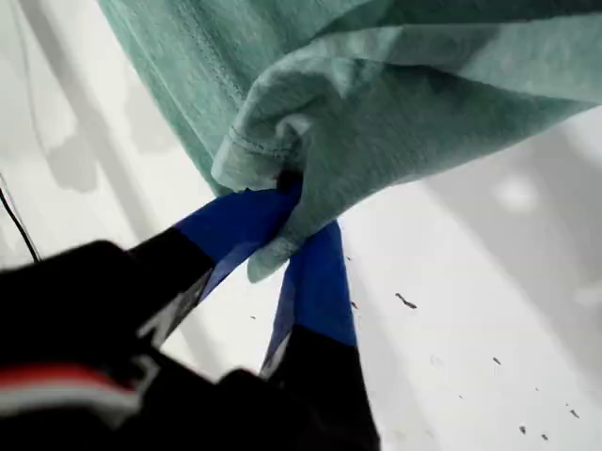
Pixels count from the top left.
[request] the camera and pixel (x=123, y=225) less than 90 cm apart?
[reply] Yep.
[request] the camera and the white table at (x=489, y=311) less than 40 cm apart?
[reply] Yep.
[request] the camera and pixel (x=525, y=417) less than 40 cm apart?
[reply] Yep.
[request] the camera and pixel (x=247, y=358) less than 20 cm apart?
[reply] Nope.
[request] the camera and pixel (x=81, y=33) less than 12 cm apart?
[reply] Nope.
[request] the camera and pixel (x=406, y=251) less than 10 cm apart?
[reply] Nope.
